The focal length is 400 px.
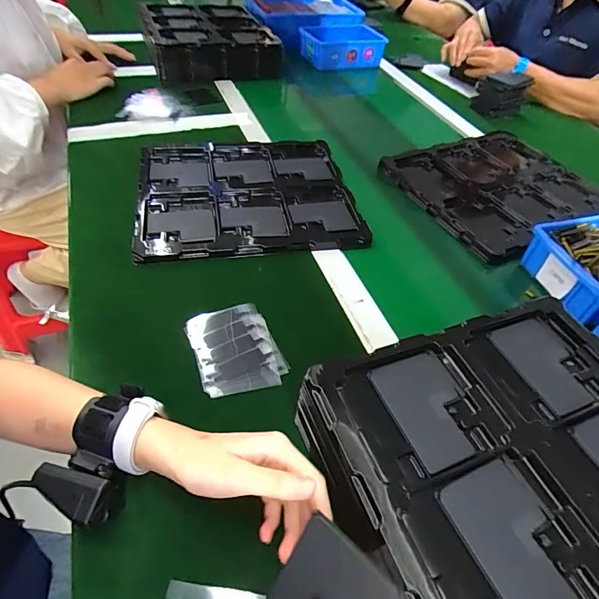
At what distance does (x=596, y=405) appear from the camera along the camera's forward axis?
13.50 inches

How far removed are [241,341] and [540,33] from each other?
1271 millimetres

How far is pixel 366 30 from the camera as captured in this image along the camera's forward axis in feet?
3.392

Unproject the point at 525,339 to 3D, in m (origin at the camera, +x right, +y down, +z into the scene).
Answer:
(0.219, 0.039, 0.387)

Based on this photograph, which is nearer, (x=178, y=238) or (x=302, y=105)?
(x=178, y=238)

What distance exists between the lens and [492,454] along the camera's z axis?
0.991 feet

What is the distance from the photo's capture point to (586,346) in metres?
0.387

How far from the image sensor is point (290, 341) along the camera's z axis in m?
0.468

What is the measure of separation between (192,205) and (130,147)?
0.205 metres

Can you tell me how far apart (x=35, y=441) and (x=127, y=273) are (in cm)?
22.7

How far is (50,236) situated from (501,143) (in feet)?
3.316

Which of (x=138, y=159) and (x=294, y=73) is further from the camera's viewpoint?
(x=294, y=73)

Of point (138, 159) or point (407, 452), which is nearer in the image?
point (407, 452)

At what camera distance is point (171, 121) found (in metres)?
0.773

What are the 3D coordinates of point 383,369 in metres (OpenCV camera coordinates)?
(0.072, 0.060, 0.345)

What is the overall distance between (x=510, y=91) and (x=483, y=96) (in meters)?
0.055

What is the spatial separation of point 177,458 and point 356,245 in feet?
1.252

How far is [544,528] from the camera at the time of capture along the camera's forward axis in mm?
272

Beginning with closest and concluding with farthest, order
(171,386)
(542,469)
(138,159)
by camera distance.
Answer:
(542,469)
(171,386)
(138,159)

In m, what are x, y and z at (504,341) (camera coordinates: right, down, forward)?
(0.197, 0.040, 0.384)

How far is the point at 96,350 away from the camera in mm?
427

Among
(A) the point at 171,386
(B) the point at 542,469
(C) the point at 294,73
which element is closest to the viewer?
(B) the point at 542,469

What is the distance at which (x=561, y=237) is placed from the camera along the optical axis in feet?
1.726
